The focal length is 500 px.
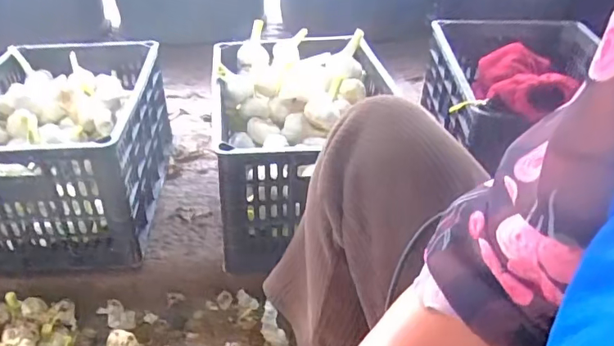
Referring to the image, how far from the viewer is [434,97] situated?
3.870ft

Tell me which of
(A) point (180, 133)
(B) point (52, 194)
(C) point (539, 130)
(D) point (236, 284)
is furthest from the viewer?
(A) point (180, 133)

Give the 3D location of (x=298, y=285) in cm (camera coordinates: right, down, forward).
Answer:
(-1.1, 13.2, 57.6)

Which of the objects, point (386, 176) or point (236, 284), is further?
point (236, 284)

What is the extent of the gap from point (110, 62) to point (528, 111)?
34.39 inches

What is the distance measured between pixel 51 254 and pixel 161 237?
18.3 centimetres

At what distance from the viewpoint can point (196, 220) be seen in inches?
36.16

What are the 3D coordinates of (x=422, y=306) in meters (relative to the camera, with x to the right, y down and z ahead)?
(0.079, 0.092, 0.347)

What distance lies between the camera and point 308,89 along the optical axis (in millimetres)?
971

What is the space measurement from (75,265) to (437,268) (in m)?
0.649

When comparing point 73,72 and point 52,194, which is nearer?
point 52,194

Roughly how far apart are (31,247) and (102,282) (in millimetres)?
128

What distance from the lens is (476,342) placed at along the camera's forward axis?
0.334 m

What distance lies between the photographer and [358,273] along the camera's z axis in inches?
18.22

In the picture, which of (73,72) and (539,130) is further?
(73,72)

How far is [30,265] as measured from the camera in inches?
30.39

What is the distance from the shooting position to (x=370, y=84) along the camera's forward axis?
1.056m

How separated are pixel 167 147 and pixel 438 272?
2.792 ft

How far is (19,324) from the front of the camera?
695 mm

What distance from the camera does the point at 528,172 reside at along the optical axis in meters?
0.275

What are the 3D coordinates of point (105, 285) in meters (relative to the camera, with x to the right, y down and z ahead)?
(-0.346, 0.193, 0.816)

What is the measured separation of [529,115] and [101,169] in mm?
631

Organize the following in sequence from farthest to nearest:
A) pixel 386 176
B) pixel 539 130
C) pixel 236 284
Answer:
pixel 236 284 > pixel 386 176 > pixel 539 130
